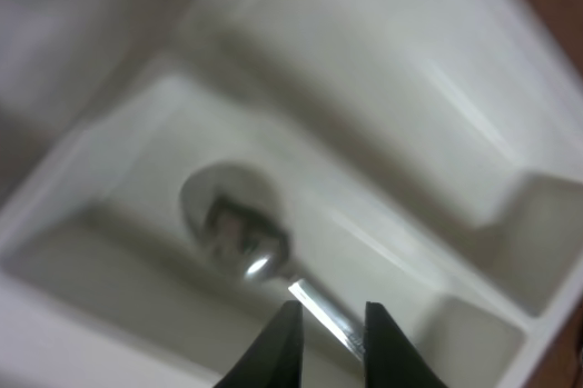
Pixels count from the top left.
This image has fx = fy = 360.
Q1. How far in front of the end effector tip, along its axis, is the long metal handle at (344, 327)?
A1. 4 inches

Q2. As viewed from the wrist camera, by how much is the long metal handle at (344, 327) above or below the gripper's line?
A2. 4 inches down

